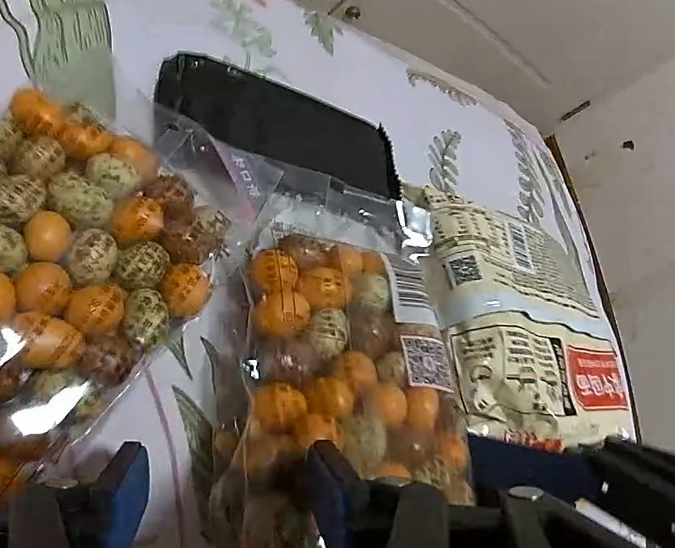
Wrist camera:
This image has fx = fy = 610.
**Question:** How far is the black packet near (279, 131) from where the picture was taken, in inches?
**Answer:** 10.2 in

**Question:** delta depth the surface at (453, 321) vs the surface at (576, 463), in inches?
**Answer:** 2.6 in

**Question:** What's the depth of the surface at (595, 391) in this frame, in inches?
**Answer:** 12.2 in

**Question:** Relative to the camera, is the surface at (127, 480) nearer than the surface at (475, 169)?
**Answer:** Yes

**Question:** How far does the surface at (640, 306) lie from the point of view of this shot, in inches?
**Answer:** 57.9 in

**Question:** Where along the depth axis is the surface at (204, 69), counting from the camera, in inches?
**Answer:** 9.9 in

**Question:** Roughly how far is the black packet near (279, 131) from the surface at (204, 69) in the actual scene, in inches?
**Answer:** 1.7 in

